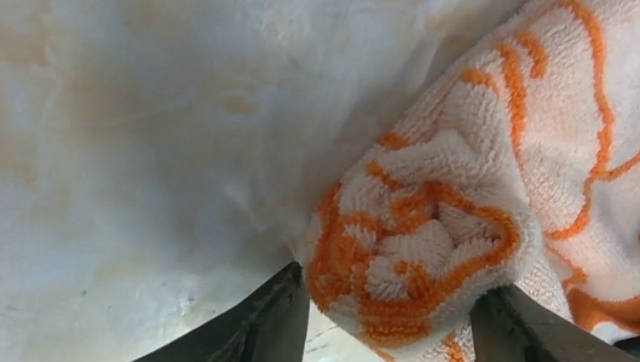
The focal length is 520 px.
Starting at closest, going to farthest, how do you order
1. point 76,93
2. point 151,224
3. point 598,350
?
point 598,350, point 76,93, point 151,224

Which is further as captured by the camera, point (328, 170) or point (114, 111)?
point (328, 170)

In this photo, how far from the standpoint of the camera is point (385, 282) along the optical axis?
0.124 meters

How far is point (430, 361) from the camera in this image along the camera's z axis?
0.130 metres

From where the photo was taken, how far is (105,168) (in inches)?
4.55

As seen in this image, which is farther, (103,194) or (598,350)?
(103,194)

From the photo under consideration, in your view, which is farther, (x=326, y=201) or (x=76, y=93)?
(x=326, y=201)

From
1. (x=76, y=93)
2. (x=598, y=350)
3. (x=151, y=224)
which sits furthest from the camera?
(x=151, y=224)

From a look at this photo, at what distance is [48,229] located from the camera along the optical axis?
0.384ft

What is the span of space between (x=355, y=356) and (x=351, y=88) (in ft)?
0.340

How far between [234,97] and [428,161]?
0.049 metres

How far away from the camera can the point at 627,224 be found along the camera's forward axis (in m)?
0.183

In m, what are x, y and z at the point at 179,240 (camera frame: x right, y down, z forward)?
(-0.034, 0.015, 0.132)

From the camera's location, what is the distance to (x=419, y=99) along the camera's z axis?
0.447 ft

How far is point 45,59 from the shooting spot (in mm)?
101

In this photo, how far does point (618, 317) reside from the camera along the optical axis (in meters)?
0.183

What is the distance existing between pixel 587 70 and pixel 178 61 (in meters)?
0.105

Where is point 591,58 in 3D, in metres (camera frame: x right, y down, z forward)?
(0.074, -0.033, 0.135)

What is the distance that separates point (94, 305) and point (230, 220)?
37 millimetres

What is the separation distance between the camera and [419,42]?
0.436 feet

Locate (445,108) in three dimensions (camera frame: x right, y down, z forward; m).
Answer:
(0.032, -0.018, 0.131)

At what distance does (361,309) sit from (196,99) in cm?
6.1

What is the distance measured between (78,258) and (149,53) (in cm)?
4.9
